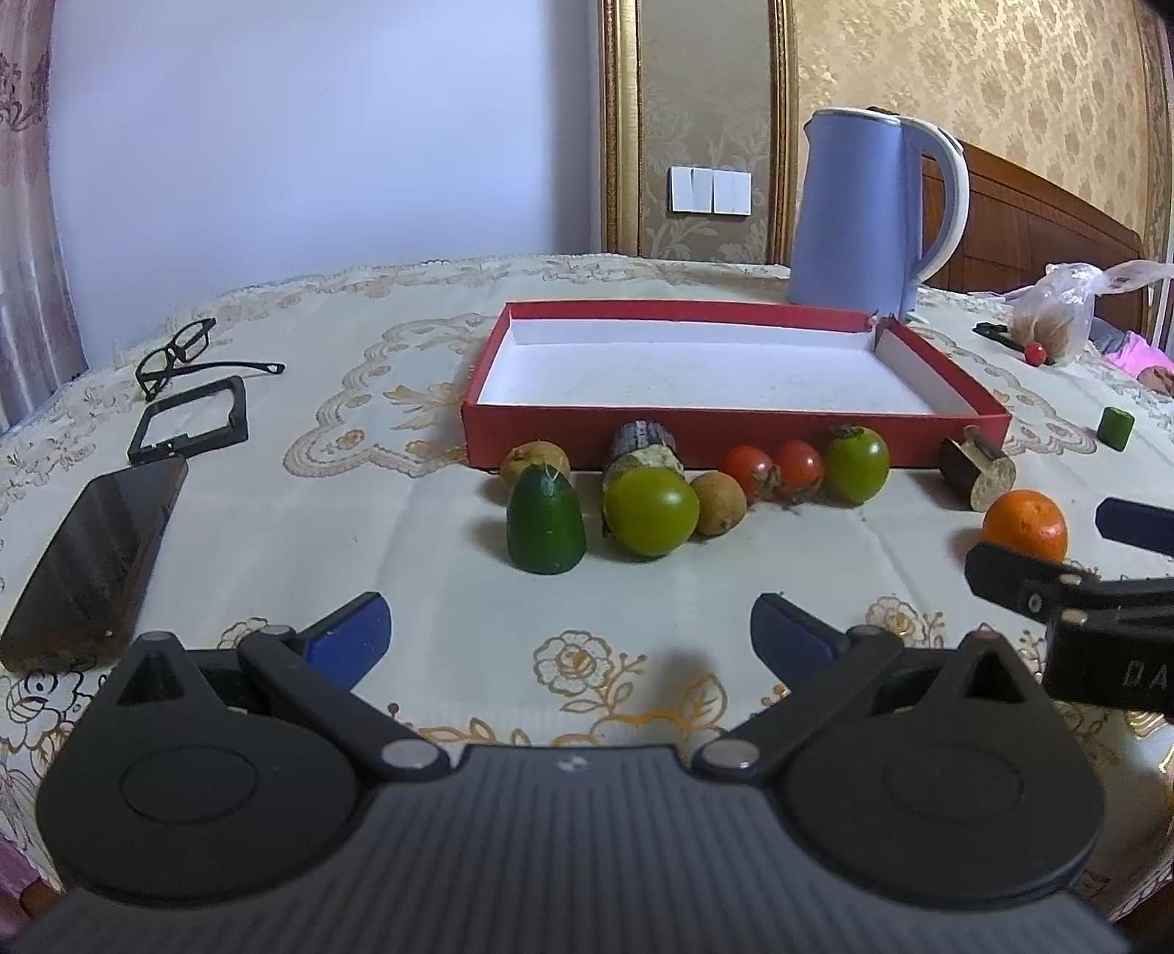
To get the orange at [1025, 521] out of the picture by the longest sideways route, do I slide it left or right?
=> left
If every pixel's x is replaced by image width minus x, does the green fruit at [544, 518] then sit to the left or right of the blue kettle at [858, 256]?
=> right
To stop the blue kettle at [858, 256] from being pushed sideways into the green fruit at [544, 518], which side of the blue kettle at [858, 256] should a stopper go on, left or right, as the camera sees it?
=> left
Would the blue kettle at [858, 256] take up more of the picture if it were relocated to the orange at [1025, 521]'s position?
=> yes
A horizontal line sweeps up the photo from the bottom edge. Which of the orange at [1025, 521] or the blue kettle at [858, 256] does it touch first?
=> the orange
